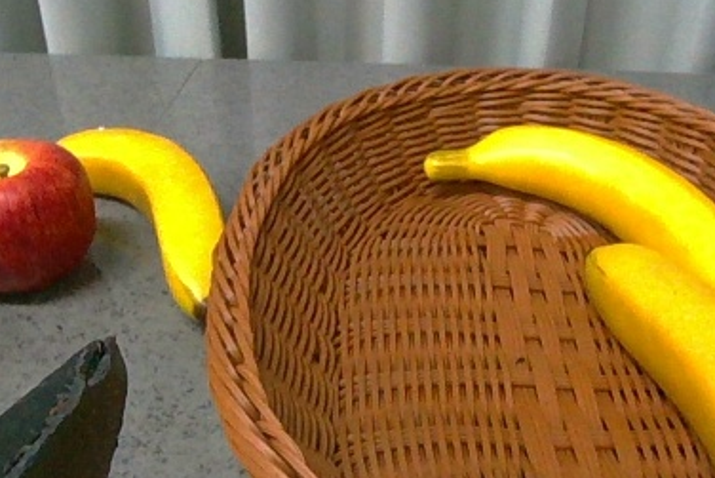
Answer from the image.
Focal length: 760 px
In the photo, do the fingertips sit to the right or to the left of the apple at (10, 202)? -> right
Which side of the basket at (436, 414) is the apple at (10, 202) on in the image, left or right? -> left
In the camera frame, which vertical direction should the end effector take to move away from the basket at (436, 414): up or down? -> up
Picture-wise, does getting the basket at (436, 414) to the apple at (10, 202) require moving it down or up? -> up
